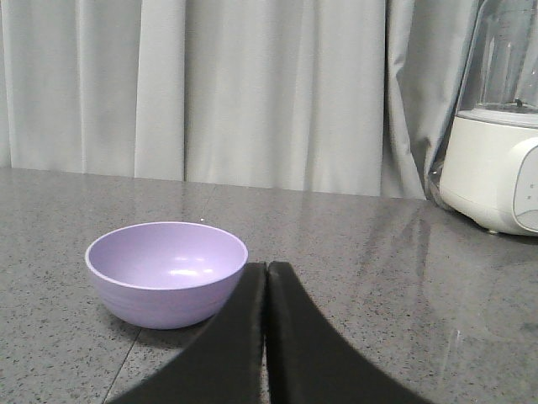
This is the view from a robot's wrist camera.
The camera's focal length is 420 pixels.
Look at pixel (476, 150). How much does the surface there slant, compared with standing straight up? 1°
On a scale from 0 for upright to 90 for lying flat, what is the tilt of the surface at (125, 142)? 0°
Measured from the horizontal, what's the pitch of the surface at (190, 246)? 68°
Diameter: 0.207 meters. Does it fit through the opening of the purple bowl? No
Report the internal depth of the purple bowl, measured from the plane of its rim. 0.046 meters
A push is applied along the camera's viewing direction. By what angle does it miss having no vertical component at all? 17°
